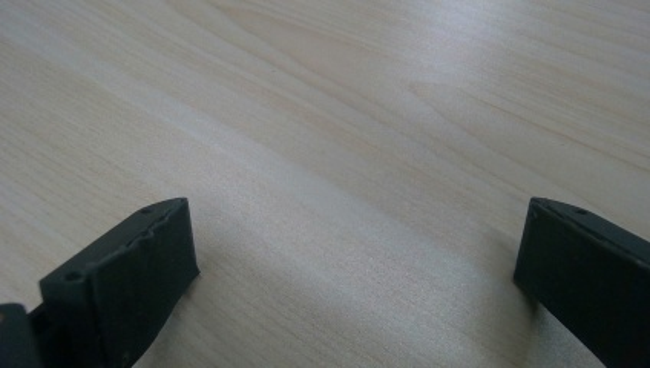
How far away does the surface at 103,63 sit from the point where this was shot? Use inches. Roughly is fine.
5 in
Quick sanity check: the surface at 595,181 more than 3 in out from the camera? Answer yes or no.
yes
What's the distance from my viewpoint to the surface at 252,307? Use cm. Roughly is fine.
10 cm
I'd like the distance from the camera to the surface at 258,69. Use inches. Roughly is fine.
5 in
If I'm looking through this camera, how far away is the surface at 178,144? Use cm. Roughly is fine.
12 cm
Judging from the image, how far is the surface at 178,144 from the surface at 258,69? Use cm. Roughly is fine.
5 cm
